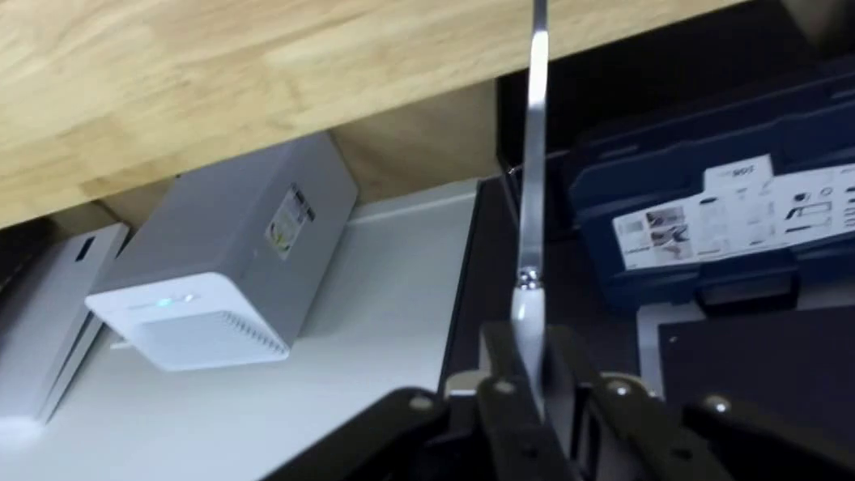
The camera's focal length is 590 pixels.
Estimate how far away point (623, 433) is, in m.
0.108
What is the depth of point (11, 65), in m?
0.498
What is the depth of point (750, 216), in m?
0.729
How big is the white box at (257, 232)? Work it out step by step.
True size ≈ 60.5 cm
Endpoints: (158, 365), (329, 139)
Size in the image = √((329 − 158)² + (365 − 139)²) = 283 px
